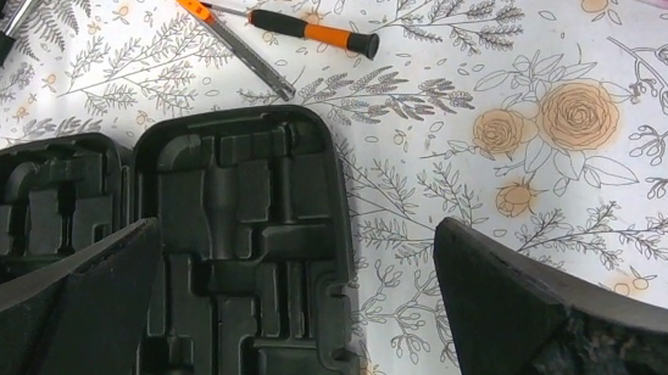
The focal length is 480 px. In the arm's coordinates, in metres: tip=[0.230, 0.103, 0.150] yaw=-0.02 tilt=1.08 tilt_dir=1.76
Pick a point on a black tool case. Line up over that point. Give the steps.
Black tool case: pixel (246, 373)
Where the gripper would land: (389, 240)
Offset right in the picture ≈ -0.081 m
Offset up in the picture ≈ -0.078 m
Picture right, in the arm's axes = (cos(yaw), sin(yaw)) = (cos(-0.02), sin(-0.02)) = (1.000, -0.020)
Picture up, in the arm's axes = (-sin(yaw), cos(yaw)) = (0.020, 1.000)
Move = offset right · picture right + offset up · picture up = -0.081 · (1.000, -0.020) + (-0.078) · (0.020, 1.000) = (-0.083, -0.076) m
Target = tip + move = (0.230, 0.103) + (-0.083, -0.076) = (0.147, 0.027) m
Length of the move = √((-0.083)² + (-0.076)²) = 0.113 m
Lined up before the move (within 0.02 m)? 0.113 ≥ 0.02, so no
